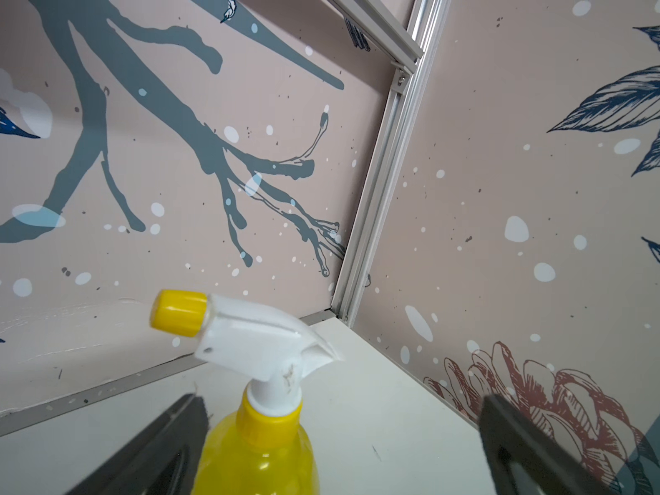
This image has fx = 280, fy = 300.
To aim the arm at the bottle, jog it 4.1 cm left and 5.3 cm down.
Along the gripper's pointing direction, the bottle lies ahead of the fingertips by 1.3 cm.
